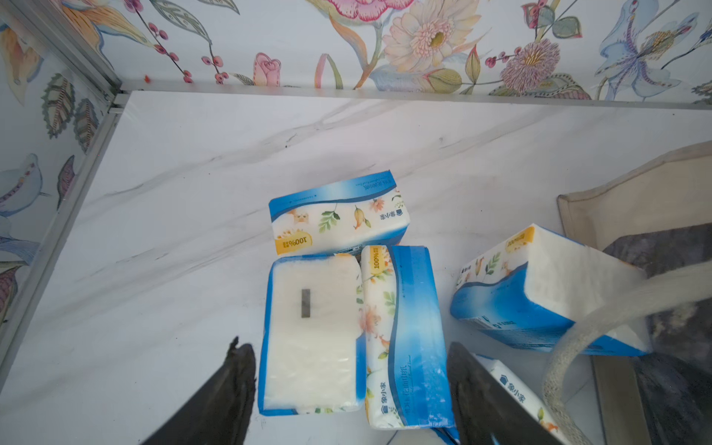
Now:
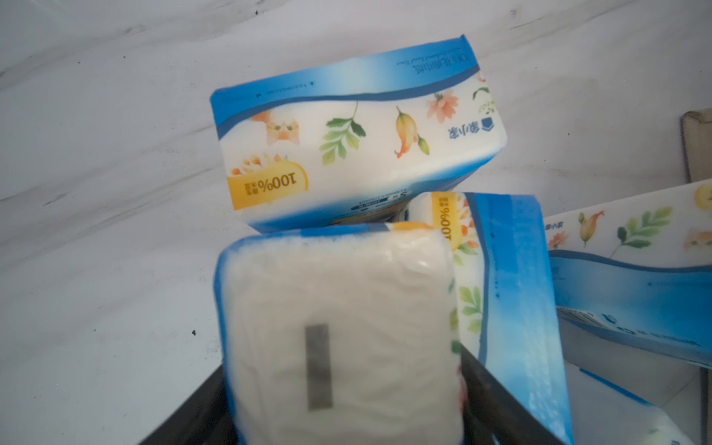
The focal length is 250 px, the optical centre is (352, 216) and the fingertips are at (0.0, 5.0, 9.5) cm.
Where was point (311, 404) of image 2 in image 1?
[302, 315]
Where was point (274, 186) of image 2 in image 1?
[296, 243]
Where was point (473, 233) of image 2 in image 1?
[390, 265]
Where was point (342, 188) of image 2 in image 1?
[328, 244]
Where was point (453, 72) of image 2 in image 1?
[382, 188]
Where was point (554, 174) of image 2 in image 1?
[473, 236]
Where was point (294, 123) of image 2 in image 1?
[306, 214]
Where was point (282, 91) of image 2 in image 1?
[301, 199]
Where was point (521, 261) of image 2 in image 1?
[416, 279]
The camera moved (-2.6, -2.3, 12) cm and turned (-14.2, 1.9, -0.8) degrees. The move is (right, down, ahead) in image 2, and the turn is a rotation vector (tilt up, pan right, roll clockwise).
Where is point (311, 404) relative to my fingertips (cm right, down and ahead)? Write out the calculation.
In image 1: (302, 315)
Lens distortion: small
Corrected for the turn = (302, 315) rotated by (14.2, -1.9, 0.8) degrees = (296, 248)
Shift in y = 248 − 404 = -156 px
Pixels from centre = 248 − 216 = 32 px
Depth = (focal length × move down − pixels from centre × move ahead) / shift = (250 × (-2.3) − 32 × 12) / (-156) = (-575 − 384) / (-156) = -959 / (-156) = 6.1 cm
Right of the camera ≈ -1.0 cm
Down from the camera ≈ 4.3 cm
Offset = (right, down, depth) − fingertips = (-1.0, 4.3, 6.1) − (0.0, 5.0, 9.5) = (-1.0, -0.7, -3.4) cm
Would the fingertips close on that exact spot? no
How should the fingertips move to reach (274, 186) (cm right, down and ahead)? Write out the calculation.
In image 1: (296, 243)
Lens distortion: small, but non-square pixels can throw off triangulation
Depth ≈ 10.9 cm
Right of the camera = (x − centre x) × depth / focal length = (274 − 352) × 10.9 / 250 = -3.4 cm
Down from the camera = (y − centre y) × depth / focal length = (186 − 216) × 10.9 / 250 = -1.3 cm
Offset = (right, down, depth) − fingertips = (-3.4, -1.3, 10.9) − (0.0, 5.0, 9.5) = (-3.4, -6.3, 1.4) cm
Would the fingertips close on that exact spot? no
